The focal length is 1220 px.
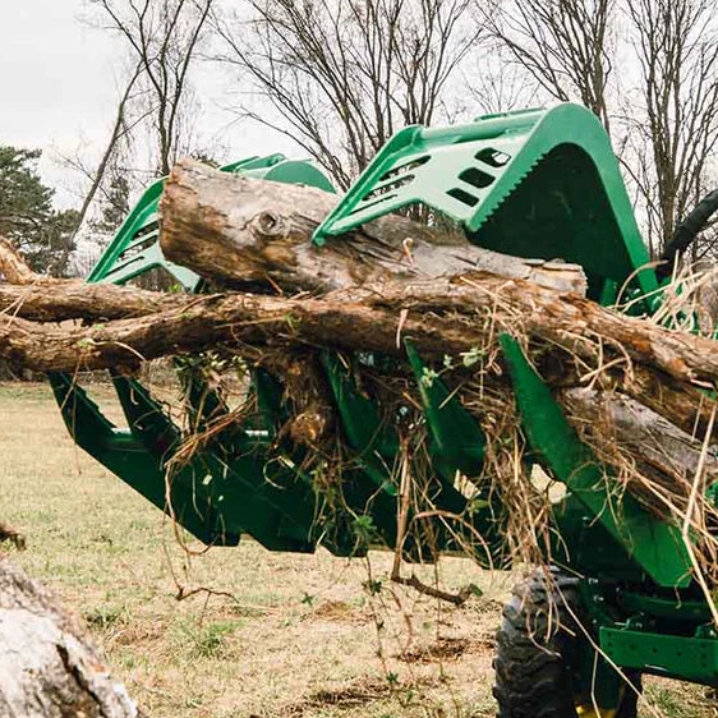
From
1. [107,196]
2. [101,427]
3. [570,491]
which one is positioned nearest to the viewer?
[570,491]

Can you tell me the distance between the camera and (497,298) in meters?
3.12

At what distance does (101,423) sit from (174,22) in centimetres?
2741

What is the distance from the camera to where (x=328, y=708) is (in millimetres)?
5441

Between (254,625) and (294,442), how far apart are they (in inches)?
146

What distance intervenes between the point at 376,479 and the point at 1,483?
10868 millimetres

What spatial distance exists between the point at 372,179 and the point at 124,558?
6454mm

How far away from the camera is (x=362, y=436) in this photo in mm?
3578

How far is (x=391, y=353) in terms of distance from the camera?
3.32 metres

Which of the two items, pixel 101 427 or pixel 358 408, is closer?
pixel 358 408

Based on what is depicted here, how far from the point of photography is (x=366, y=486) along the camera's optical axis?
3814mm

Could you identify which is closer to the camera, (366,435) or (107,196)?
(366,435)

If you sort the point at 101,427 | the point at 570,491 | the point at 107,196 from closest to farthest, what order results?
the point at 570,491 < the point at 101,427 < the point at 107,196

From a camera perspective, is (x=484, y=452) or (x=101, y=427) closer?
(x=484, y=452)

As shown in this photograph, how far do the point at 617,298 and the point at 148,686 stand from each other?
320cm

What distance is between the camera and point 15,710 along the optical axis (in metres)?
2.55

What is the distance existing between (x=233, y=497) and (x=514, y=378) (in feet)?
4.53

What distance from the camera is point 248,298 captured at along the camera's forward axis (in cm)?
345

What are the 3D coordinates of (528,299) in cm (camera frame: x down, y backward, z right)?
(-15, -313, 43)

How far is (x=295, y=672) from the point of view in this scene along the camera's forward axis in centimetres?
606

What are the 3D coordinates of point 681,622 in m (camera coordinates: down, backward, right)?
(0.91, -4.30, 1.12)

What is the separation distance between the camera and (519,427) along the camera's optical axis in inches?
127

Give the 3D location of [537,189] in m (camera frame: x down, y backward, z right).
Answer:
(-0.49, -3.50, 0.51)
